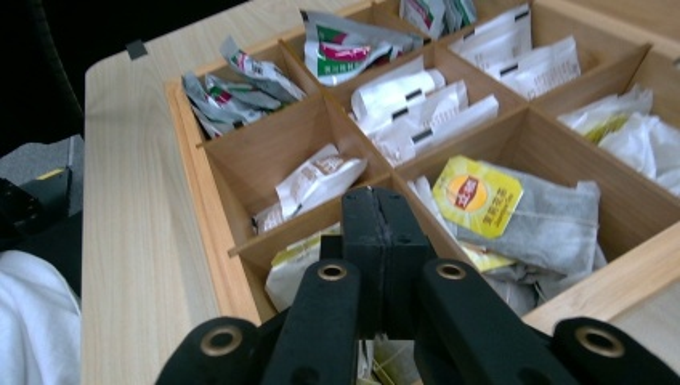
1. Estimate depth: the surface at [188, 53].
approx. 402mm
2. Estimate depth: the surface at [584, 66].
approx. 187mm
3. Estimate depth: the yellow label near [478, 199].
approx. 141mm
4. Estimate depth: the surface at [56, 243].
approx. 326mm
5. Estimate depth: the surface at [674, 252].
approx. 103mm
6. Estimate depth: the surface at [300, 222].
approx. 134mm
